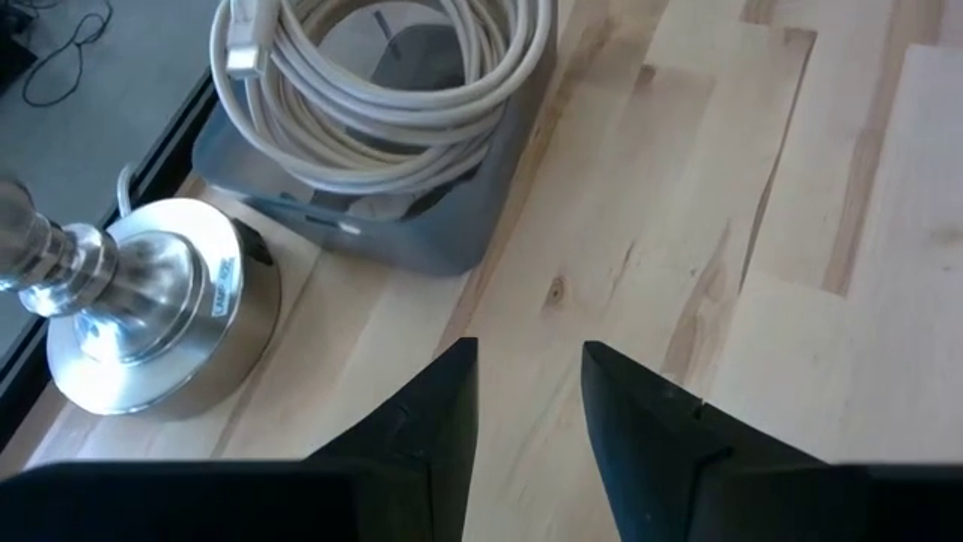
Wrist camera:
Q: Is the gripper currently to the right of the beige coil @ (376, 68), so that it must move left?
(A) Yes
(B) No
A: (A)
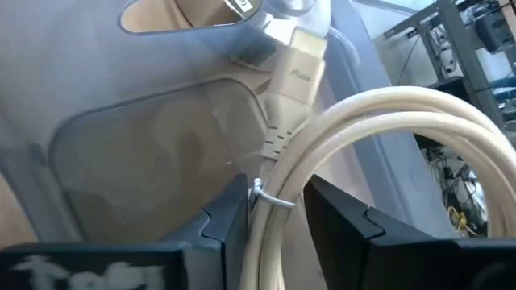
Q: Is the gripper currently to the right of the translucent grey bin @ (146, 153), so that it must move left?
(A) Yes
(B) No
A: (A)
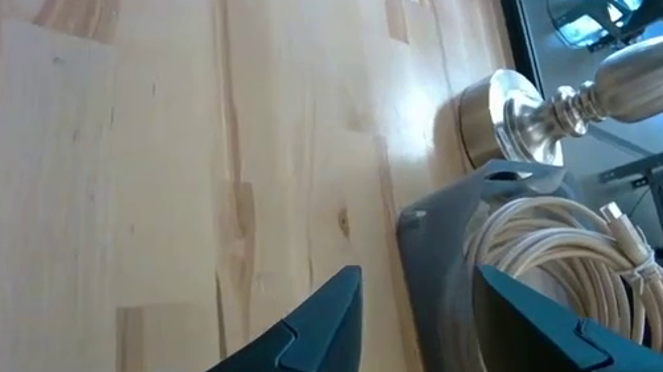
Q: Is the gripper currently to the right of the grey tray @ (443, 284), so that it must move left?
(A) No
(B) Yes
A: (A)
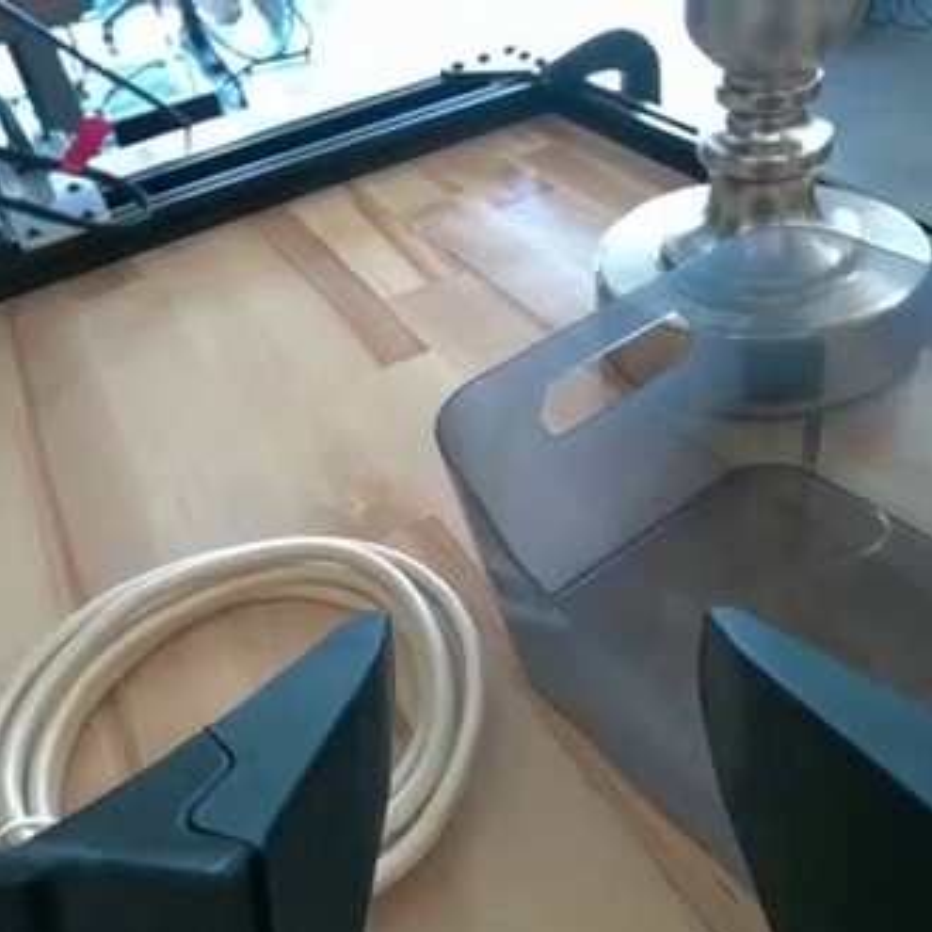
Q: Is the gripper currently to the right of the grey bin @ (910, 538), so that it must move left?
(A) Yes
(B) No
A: (B)
